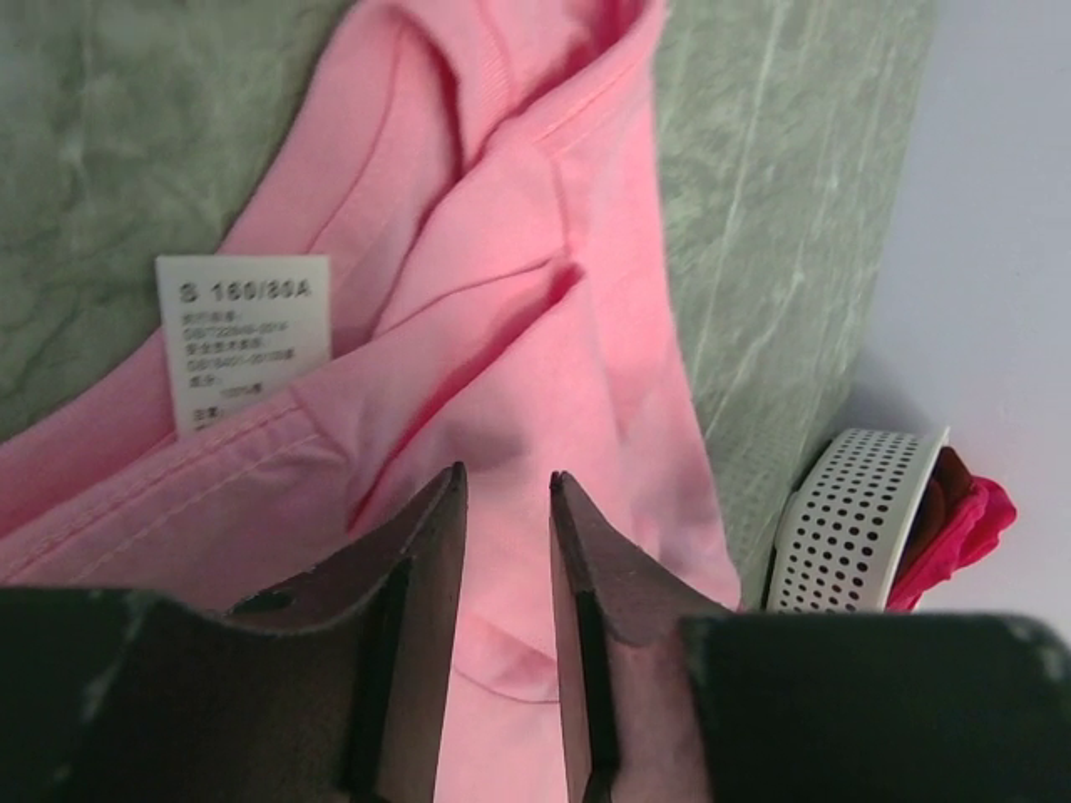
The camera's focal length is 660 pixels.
Width-wise, the white size label comes in at 2.9cm.
The z-distance from the camera to the white perforated basket is 48.6cm.
The distance between the lens and the white size label is 11.6cm.
